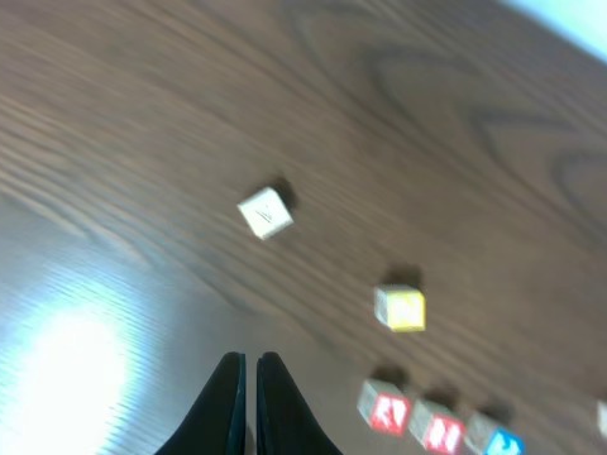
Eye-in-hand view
How far should the jaws open to grab the block @ column 263, row 209?
[A] 4.5 inches [B] 1.3 inches [C] 0.7 inches [D] 2.4 inches
Answer: B
Give me the depth of the block @ column 263, row 209.
[A] 20.1 inches [B] 5.5 inches [C] 8.5 inches [D] 13.0 inches
Answer: D
